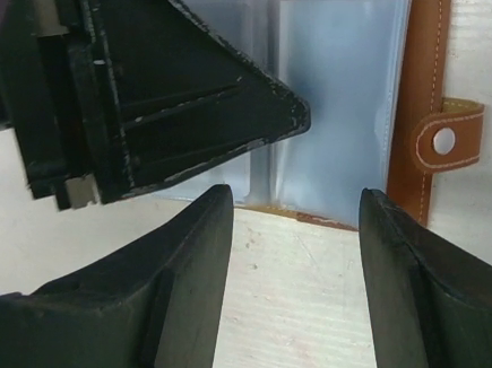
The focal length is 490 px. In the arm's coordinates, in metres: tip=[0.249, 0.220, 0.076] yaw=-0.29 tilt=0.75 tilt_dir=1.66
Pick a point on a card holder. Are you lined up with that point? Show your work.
Card holder: pixel (322, 38)
Going straight down, the gripper lands at: (344, 154)
Error right in the image ≈ -0.010 m
Error up in the image ≈ 0.048 m
Image right, in the arm's axes = (cos(yaw), sin(yaw)) = (cos(-0.29), sin(-0.29)) = (0.958, -0.286)
Image up, in the arm's axes = (-sin(yaw), cos(yaw)) = (0.286, 0.958)
Move = error right × image right + error up × image up = -0.010 × (0.958, -0.286) + 0.048 × (0.286, 0.958) = (0.004, 0.049) m
New position = tip + move = (0.249, 0.220) + (0.004, 0.049) = (0.253, 0.269) m
Distance to move = √(0.004² + 0.049²) = 0.049 m
Lined up (within 0.02 m)? 0.049 ≥ 0.02, so no
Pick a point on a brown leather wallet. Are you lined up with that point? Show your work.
Brown leather wallet: pixel (439, 123)
Going straight down, the gripper lands at: (344, 154)
Error right in the image ≈ 0.039 m
Error up in the image ≈ 0.017 m
Image right, in the arm's axes = (cos(yaw), sin(yaw)) = (cos(-0.29), sin(-0.29)) = (0.958, -0.286)
Image up, in the arm's axes = (-sin(yaw), cos(yaw)) = (0.286, 0.958)
Move = error right × image right + error up × image up = 0.039 × (0.958, -0.286) + 0.017 × (0.286, 0.958) = (0.042, 0.005) m
New position = tip + move = (0.249, 0.220) + (0.042, 0.005) = (0.291, 0.225) m
Distance to move = √(0.042² + 0.005²) = 0.042 m
Lined up (within 0.02 m)? 0.042 ≥ 0.02, so no
